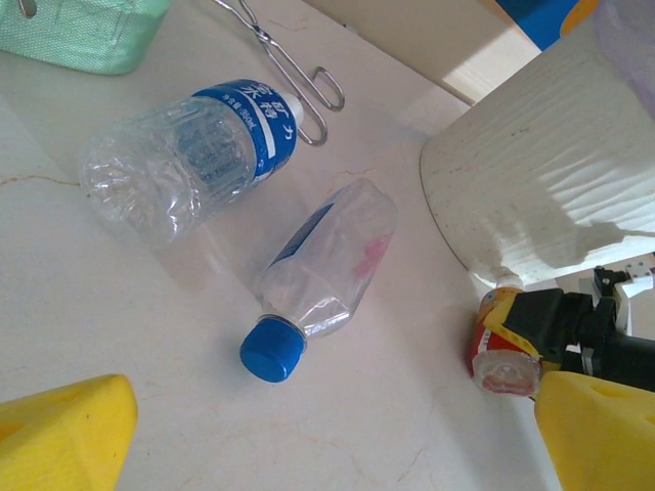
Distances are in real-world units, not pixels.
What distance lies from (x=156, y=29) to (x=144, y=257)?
0.456 feet

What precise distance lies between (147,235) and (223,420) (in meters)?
0.105

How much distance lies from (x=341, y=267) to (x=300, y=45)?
0.280m

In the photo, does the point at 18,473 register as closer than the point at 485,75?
Yes

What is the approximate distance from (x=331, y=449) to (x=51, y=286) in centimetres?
18.0

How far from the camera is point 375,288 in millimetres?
337

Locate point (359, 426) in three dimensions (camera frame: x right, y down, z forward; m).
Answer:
(0.021, 0.122, 0.269)

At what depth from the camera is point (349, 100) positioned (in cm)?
43.7

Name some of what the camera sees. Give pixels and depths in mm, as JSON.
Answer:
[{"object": "blue-labelled bottle", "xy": [184, 153], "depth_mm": 187}, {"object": "blue-capped bottle", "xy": [328, 261], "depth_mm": 241}]

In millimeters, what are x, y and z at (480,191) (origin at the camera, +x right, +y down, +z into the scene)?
(158, -55, 415)

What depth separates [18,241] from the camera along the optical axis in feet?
0.600

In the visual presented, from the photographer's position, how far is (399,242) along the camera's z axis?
0.390 m

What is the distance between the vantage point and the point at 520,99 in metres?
0.387

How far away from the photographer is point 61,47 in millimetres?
216

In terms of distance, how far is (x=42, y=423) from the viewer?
0.068 metres

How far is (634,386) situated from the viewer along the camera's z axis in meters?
0.288

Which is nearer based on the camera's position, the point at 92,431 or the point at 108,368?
the point at 92,431

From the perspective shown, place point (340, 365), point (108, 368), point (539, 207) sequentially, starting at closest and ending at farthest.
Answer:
point (108, 368) < point (340, 365) < point (539, 207)
